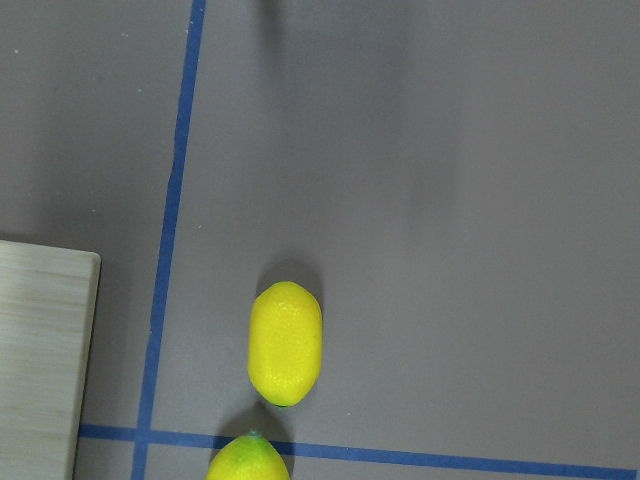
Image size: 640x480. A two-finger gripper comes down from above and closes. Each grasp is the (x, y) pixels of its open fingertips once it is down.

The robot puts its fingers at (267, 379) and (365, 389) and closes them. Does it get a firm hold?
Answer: No

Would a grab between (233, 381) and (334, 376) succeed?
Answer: Yes

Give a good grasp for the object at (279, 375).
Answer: [[234, 337], [334, 341]]

